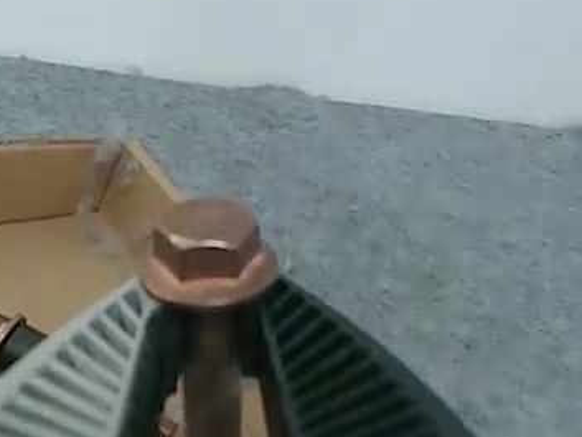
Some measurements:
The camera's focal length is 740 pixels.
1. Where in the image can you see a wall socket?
Wall socket not visible
